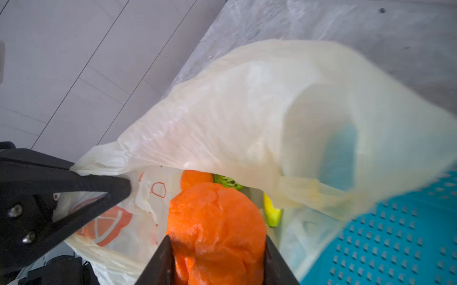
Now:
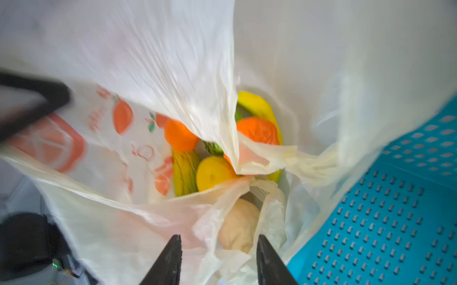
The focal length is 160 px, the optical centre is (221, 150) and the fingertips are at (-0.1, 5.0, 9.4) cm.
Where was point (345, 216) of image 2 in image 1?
[348, 241]
